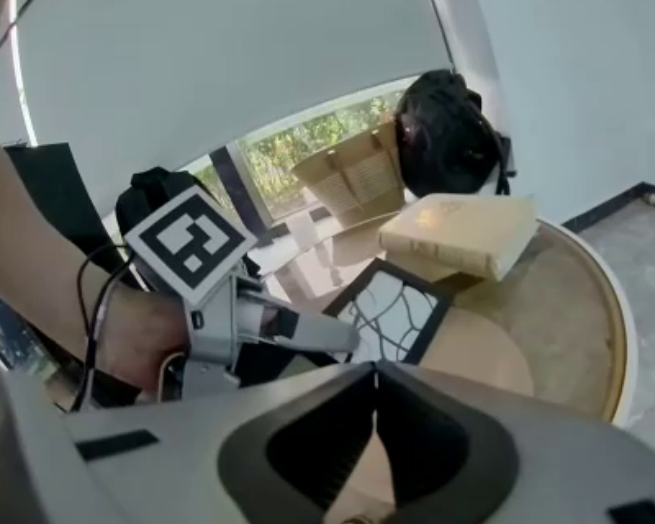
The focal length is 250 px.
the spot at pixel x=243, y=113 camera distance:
73.2 cm
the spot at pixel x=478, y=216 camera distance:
30.6 cm
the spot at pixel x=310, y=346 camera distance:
19.6 cm
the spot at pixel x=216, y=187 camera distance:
90.5 cm
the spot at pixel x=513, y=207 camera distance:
28.5 cm
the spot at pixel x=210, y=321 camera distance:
15.1 cm
